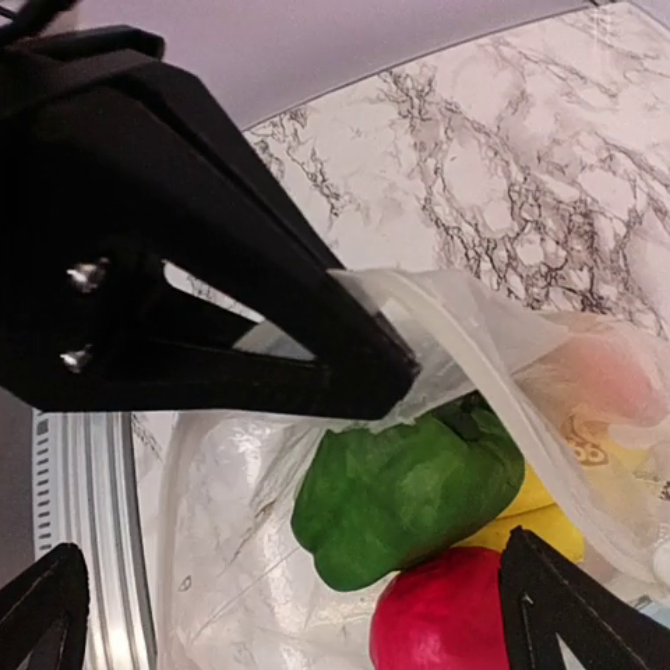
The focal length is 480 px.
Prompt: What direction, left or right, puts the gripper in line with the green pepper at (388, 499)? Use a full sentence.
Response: Relative to my fingers, the green pepper at (388, 499) is on my right.

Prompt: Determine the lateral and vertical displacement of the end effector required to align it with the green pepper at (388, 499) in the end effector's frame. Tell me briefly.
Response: Move the gripper 31 millimeters right and 23 millimeters down.

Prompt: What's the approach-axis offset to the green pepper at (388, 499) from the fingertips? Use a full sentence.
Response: Moving straight along its axis, the tool tip reaches the level of the green pepper at (388, 499) after 44 millimeters.

